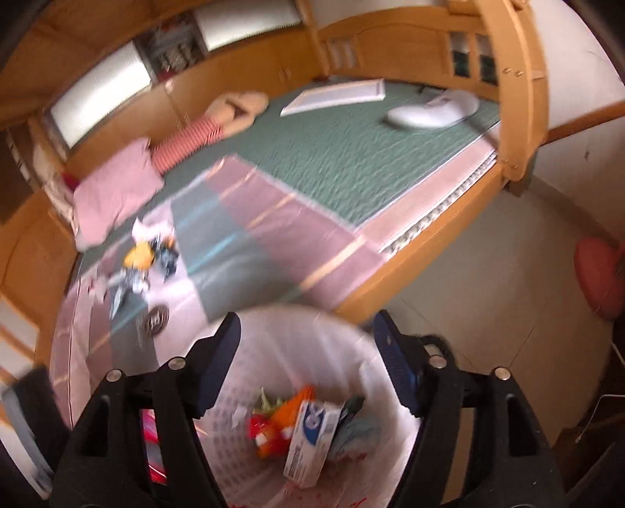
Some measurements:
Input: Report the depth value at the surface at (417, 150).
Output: Looking through the camera, the surface at (417, 150) is about 52.0cm away.
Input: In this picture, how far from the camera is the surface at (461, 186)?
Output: From the look of it, the surface at (461, 186) is 42.1cm from the camera.
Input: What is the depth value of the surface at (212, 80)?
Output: From the viewpoint of this photo, the surface at (212, 80) is 114.4cm away.
